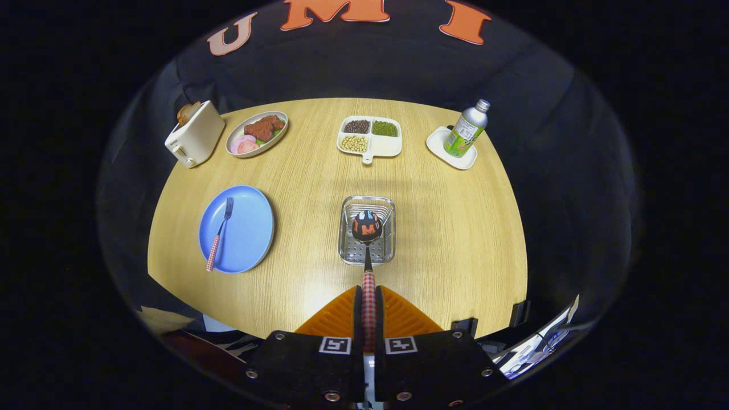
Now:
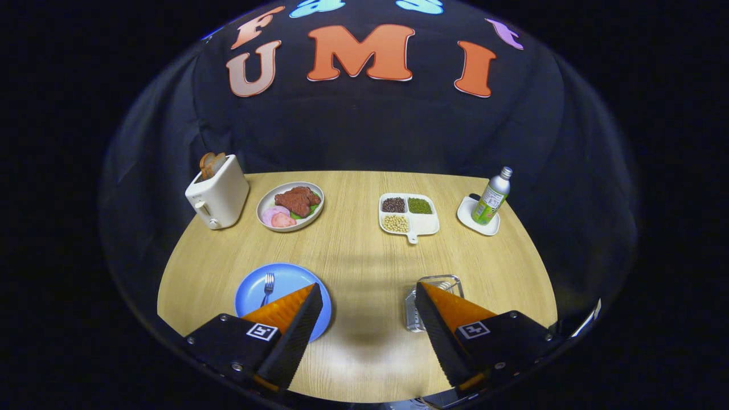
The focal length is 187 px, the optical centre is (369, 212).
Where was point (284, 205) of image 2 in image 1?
[251, 134]
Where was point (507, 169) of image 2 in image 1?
[483, 102]
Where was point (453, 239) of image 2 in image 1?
[415, 165]
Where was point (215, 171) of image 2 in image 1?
[189, 118]
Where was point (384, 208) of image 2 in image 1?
[345, 129]
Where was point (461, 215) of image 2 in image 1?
[431, 143]
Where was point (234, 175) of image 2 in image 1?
[209, 117]
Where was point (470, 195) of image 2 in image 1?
[448, 126]
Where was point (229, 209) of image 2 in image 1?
[203, 147]
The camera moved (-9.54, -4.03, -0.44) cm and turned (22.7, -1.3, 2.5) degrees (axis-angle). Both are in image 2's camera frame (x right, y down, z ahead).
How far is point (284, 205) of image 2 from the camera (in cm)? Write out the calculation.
Same point in image 1: (251, 134)
Lens distortion: too large to triangulate
Depth: about 48.8 cm
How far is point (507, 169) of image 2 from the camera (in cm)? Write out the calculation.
Same point in image 1: (483, 102)
Lens distortion: too large to triangulate
Depth: about 33.7 cm
